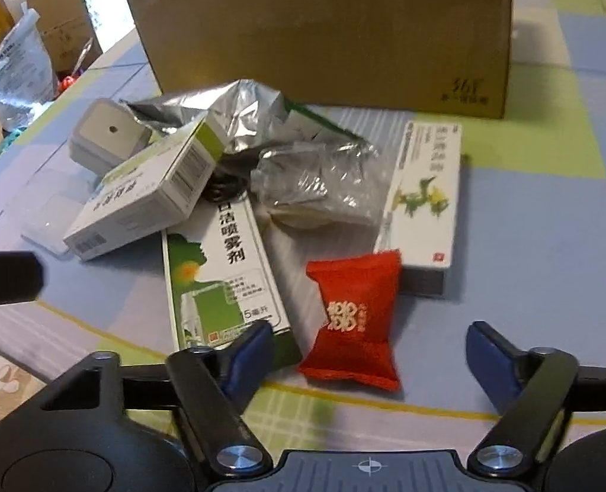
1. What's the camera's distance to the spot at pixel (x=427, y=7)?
261 mm.
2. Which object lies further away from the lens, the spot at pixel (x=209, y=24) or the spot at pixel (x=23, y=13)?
The spot at pixel (x=23, y=13).
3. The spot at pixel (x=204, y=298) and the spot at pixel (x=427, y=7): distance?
232 mm.
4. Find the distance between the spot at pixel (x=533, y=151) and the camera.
279 mm.
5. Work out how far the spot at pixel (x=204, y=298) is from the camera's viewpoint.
211 mm.
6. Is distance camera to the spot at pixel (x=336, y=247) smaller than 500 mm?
Yes.
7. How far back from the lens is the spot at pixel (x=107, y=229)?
256 mm.
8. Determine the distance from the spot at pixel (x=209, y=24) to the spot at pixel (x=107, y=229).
195 mm.
